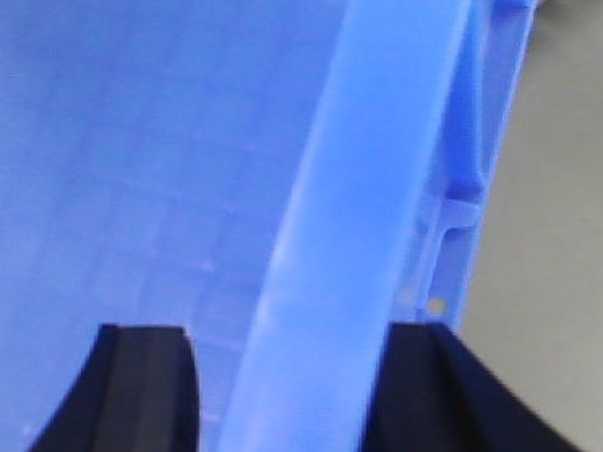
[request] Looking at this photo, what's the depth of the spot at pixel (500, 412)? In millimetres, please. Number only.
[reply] 91
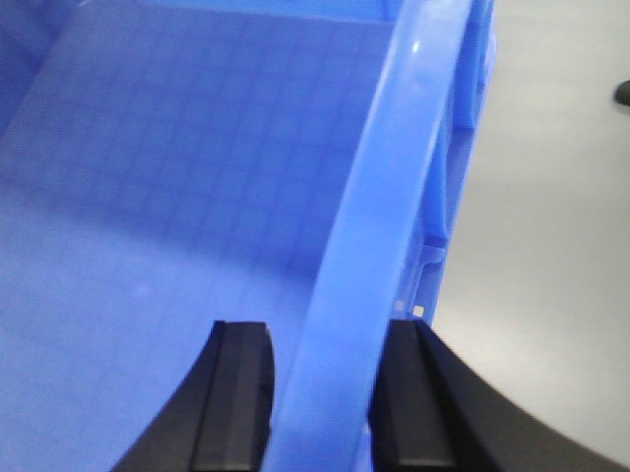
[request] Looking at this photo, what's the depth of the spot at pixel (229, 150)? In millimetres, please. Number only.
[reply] 290
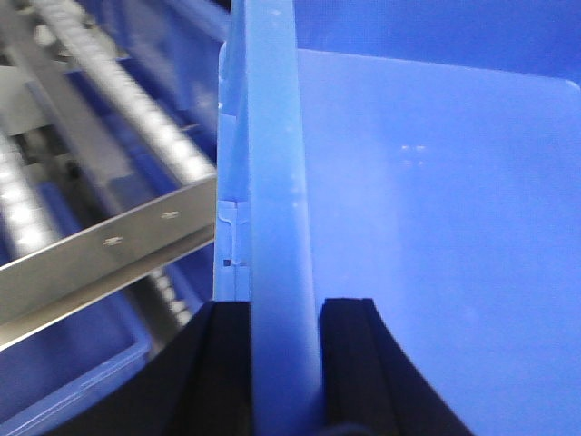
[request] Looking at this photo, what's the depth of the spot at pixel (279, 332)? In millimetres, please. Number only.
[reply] 88
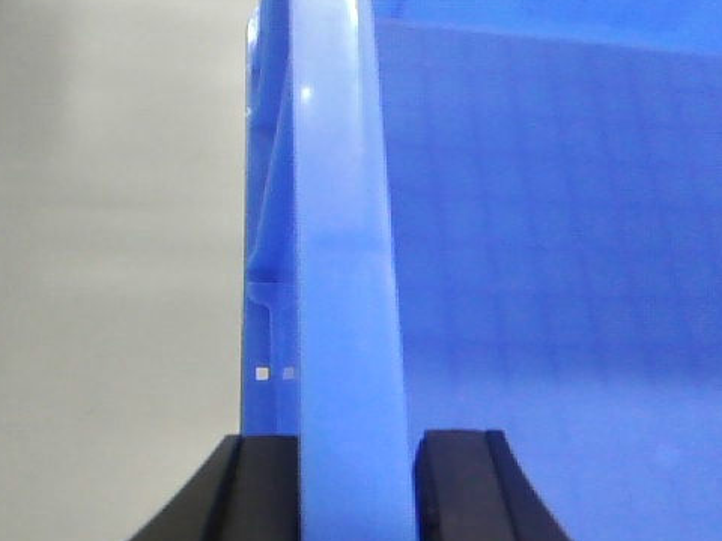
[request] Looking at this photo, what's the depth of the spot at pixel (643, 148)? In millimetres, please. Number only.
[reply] 334
